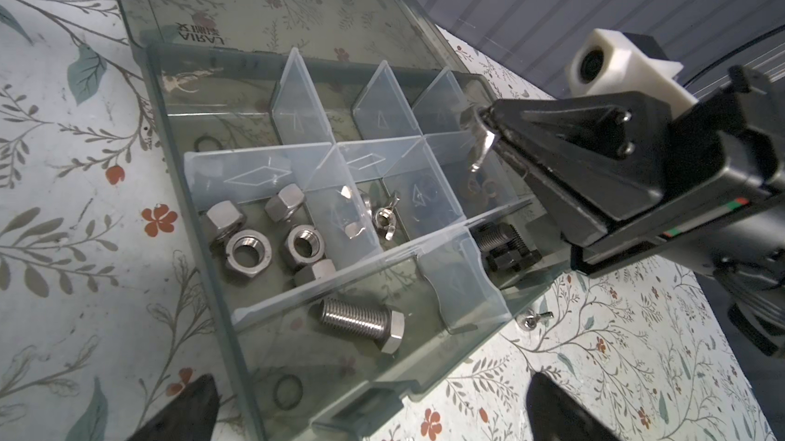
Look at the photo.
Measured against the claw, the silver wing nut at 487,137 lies right.
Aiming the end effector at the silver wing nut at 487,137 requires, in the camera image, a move up.
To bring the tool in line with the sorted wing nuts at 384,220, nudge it right.
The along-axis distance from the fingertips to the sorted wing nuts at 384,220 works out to 152 mm.
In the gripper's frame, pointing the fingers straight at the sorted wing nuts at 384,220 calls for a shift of 11 mm right and 26 mm down.
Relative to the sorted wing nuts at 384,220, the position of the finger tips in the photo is lower.
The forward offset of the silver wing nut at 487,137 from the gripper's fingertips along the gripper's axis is 93 mm.
